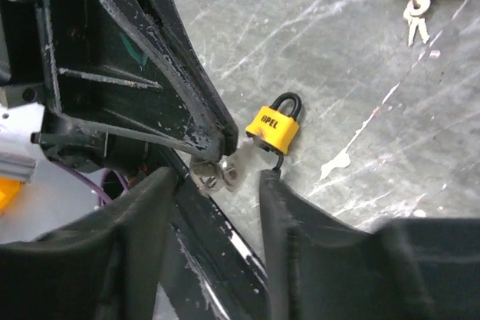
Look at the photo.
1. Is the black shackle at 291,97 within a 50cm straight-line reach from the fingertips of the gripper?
yes
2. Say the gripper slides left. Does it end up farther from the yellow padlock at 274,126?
yes
